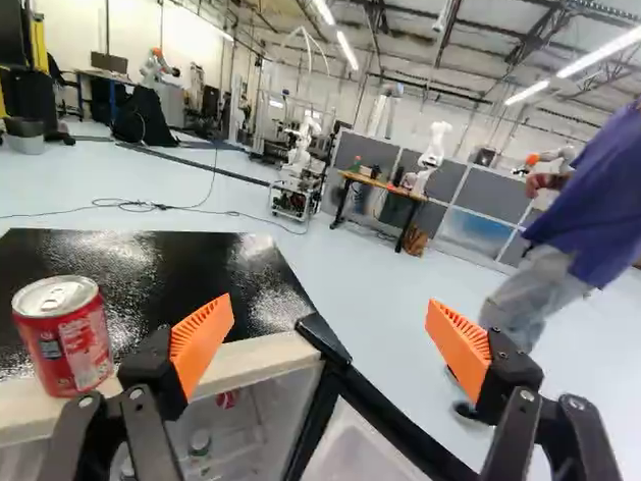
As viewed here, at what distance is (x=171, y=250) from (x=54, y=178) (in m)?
3.160

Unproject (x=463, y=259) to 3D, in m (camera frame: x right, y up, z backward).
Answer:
(2.050, -0.278, -3.407)

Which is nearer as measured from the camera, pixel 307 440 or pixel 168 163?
pixel 307 440

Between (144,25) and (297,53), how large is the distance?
350.0 centimetres

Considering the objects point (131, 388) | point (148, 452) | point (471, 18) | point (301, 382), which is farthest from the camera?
point (471, 18)

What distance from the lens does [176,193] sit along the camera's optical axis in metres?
2.986

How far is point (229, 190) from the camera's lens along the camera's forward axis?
3573mm

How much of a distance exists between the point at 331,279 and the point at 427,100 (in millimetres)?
6848

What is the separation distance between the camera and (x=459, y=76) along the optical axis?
6.563m

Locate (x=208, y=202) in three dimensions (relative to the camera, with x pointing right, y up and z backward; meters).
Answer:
(-1.308, 0.439, -2.947)

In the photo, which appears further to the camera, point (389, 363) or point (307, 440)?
point (389, 363)

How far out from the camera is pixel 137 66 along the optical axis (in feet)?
18.742

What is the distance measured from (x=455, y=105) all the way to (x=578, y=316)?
631.6 centimetres

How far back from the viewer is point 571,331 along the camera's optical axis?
213.8cm

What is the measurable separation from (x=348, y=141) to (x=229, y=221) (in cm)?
189.6

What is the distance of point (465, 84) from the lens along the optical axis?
6.555 metres

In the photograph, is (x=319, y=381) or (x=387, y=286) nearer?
(x=319, y=381)

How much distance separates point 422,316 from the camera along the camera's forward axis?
75.01 inches

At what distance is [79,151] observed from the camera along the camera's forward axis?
349.9cm

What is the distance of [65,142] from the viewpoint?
3565mm

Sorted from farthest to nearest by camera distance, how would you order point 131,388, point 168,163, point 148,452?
1. point 168,163
2. point 131,388
3. point 148,452

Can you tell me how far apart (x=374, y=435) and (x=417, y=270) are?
2.628m

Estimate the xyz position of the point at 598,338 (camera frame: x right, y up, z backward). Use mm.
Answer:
(2681, -946, -2122)
